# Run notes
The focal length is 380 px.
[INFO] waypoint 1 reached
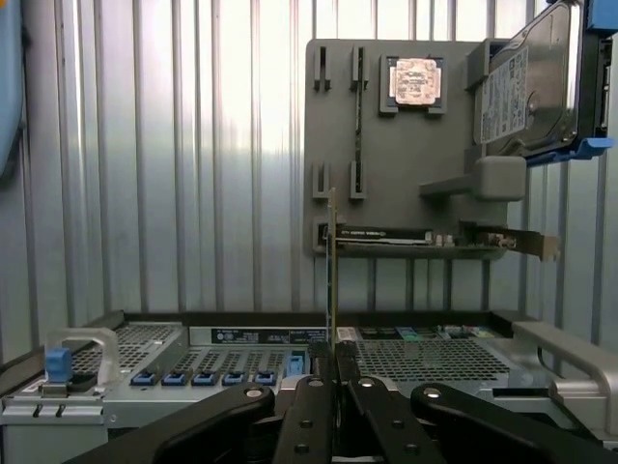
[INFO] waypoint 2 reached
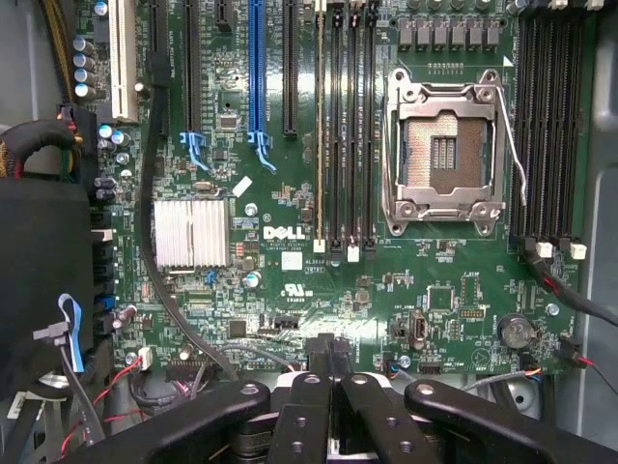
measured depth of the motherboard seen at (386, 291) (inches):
10
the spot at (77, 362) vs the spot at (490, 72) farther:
spot at (490, 72)
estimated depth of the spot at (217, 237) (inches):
9
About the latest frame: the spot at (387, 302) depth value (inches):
10
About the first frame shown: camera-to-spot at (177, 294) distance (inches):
16
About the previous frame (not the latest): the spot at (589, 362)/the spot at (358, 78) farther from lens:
spot at (358, 78)
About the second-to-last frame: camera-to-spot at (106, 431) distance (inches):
9
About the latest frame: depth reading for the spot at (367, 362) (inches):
10
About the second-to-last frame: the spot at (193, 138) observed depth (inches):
15
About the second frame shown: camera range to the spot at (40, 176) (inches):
8
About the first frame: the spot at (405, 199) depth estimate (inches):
15
